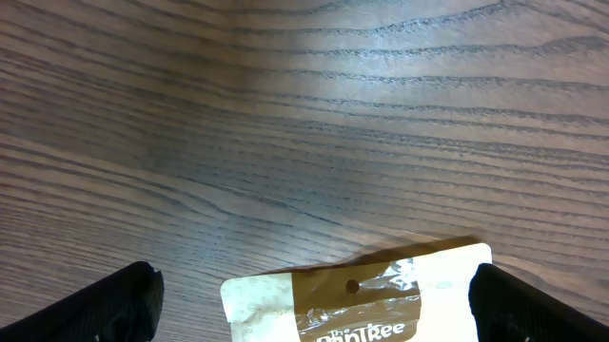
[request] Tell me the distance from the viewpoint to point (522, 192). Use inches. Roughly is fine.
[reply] About 7 inches.
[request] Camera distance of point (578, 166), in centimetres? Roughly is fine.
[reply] 16 centimetres, roughly.
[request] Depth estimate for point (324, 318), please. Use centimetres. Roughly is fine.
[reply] 17 centimetres, roughly.
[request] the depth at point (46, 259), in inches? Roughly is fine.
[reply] I'd estimate 7 inches.
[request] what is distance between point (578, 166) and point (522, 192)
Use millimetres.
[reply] Close to 30 millimetres.
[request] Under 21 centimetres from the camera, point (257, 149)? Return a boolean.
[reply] True
